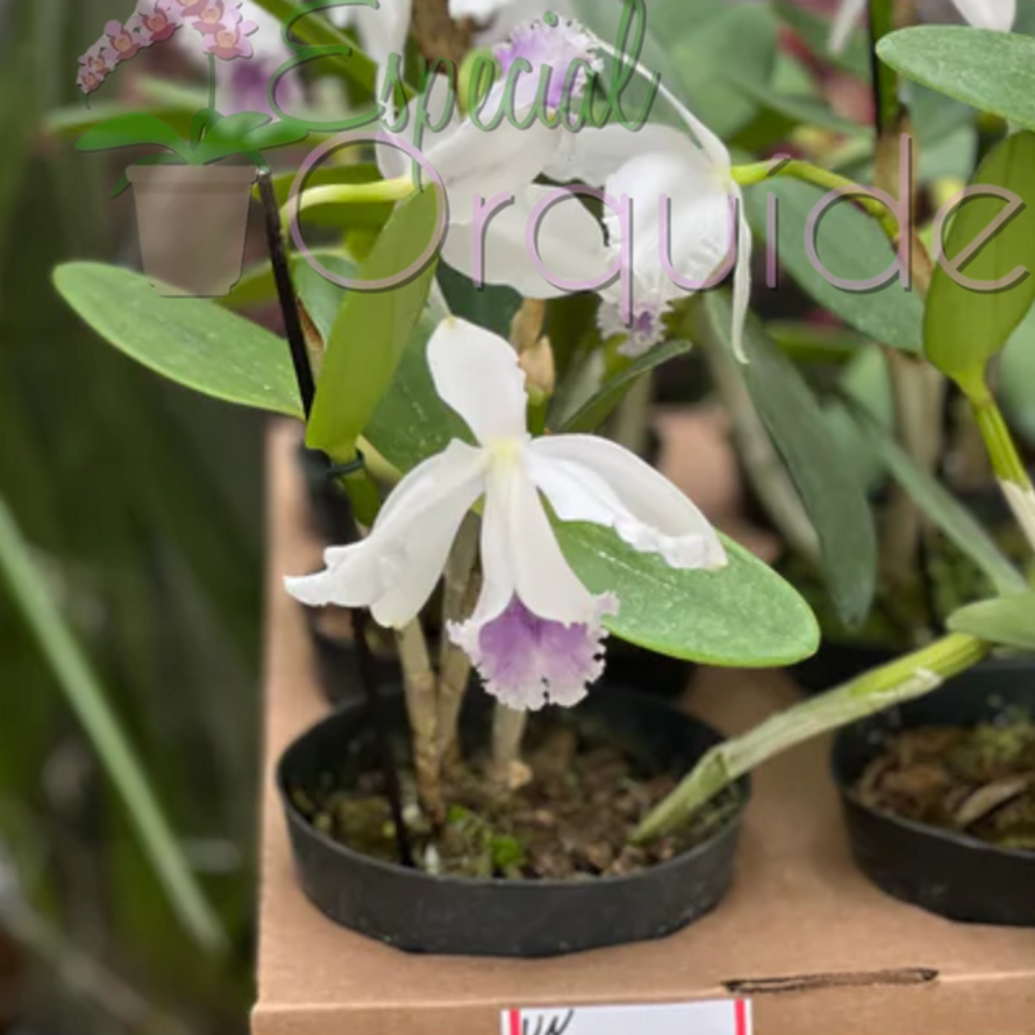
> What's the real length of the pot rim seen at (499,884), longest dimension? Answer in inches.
6.2 inches
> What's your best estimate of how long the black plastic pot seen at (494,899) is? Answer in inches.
5.9 inches
